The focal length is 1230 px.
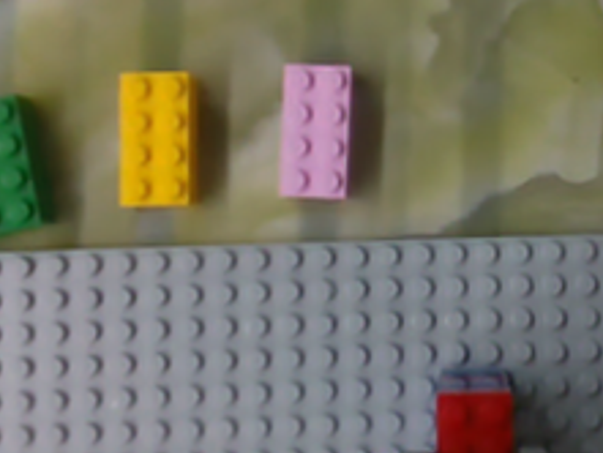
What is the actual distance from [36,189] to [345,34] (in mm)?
81

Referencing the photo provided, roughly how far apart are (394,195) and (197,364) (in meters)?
0.06

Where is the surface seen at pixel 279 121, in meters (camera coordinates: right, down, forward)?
(-0.005, -0.026, 0.304)

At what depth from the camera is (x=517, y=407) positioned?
0.963ft

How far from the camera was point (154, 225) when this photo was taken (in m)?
0.31

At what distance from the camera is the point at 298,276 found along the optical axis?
0.30 meters

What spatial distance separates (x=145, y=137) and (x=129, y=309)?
0.04 meters

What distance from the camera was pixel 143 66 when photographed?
308 millimetres

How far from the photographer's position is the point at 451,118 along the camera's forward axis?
11.73 inches

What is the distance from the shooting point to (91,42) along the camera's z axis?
12.21 inches

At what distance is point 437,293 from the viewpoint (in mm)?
296

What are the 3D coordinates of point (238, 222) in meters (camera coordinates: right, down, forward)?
(-0.015, -0.001, 0.305)

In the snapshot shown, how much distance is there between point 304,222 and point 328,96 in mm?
32

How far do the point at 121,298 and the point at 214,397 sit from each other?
3.2 cm

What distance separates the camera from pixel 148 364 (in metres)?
0.30

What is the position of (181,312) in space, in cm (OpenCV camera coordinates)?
(-2.8, 2.0, 30.5)

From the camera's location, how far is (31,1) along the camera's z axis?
31.2 centimetres

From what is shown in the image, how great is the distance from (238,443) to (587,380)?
0.08 meters
